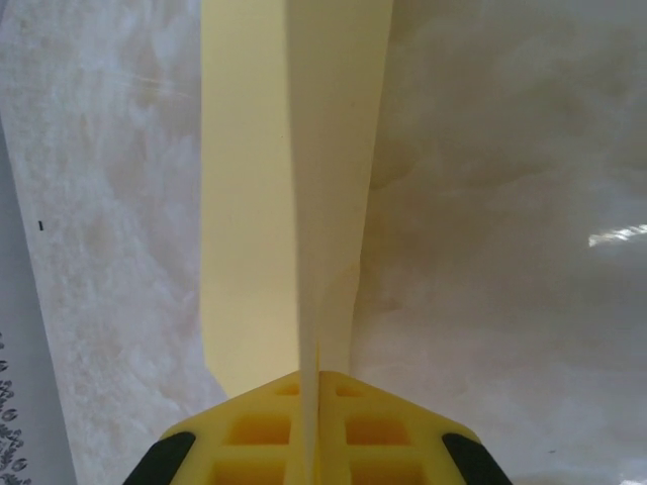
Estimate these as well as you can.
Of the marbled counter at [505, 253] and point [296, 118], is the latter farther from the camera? yes
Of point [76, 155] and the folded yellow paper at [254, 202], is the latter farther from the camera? no
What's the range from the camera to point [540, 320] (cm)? around 11.0 cm
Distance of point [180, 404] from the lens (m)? around 0.261 m
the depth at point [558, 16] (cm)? around 9.8 cm
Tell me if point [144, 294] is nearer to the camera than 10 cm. no
